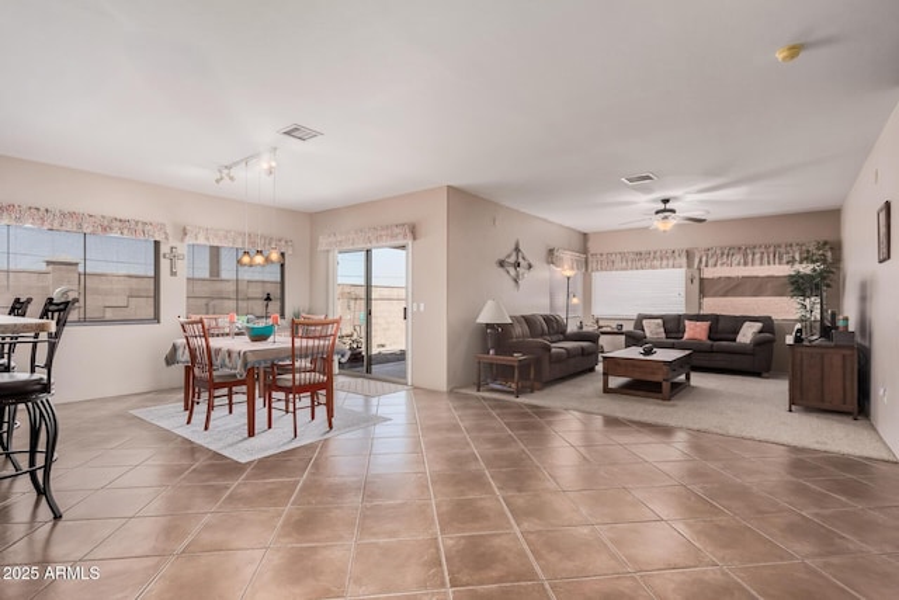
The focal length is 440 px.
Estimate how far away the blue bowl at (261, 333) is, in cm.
422.7
